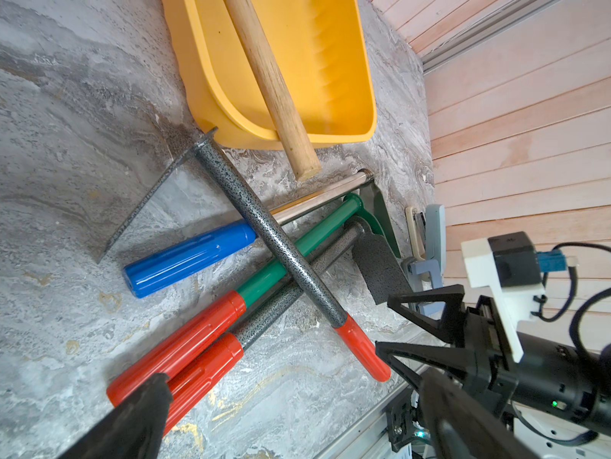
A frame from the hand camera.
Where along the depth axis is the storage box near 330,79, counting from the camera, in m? 0.372 m
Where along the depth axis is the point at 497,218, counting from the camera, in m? 0.680 m
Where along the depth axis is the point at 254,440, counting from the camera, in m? 0.252 m
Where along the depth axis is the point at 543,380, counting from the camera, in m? 0.213 m
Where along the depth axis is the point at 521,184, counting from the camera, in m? 0.648 m
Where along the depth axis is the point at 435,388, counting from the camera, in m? 0.085 m
